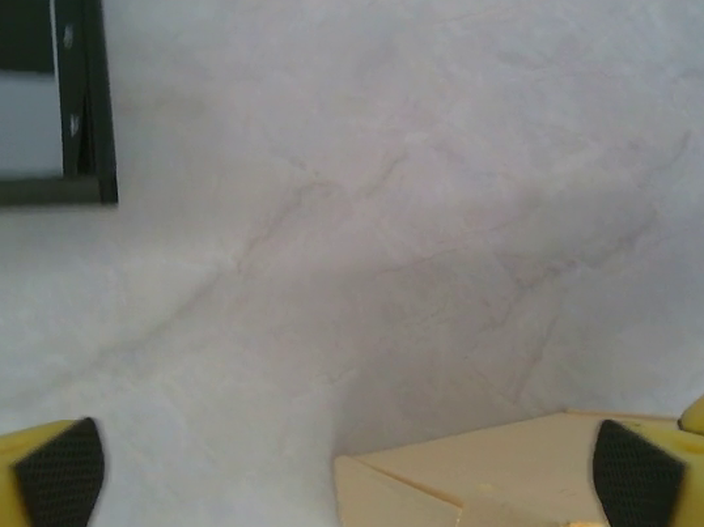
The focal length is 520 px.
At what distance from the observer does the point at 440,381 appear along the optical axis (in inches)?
11.19

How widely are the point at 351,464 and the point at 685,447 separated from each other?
173 millimetres

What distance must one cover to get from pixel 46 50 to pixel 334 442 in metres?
0.214

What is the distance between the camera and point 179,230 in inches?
9.68

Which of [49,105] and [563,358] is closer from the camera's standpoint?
[49,105]

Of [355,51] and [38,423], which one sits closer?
[38,423]

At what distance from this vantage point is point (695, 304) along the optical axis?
0.385 m

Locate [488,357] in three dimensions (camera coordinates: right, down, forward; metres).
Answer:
(0.079, 0.054, 0.300)

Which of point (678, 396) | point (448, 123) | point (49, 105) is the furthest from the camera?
point (678, 396)

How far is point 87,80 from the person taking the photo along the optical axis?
0.203 meters

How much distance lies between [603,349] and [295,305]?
0.211 meters

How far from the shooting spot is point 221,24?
0.916ft

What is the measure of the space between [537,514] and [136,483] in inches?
6.45

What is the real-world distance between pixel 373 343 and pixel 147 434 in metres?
0.117

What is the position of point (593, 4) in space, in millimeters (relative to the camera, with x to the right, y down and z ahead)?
(199, -214, 420)

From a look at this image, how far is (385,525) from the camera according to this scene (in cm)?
20.1

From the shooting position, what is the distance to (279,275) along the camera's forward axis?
26.1 cm

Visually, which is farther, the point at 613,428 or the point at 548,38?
the point at 548,38

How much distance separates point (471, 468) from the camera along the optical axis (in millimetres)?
205

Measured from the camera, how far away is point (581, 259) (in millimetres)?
348

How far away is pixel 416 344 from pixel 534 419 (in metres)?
0.088

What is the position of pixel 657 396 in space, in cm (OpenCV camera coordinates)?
(20.5, 9.0, 34.7)

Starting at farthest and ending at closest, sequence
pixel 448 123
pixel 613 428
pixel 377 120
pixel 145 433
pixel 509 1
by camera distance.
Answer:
pixel 509 1 → pixel 448 123 → pixel 377 120 → pixel 145 433 → pixel 613 428
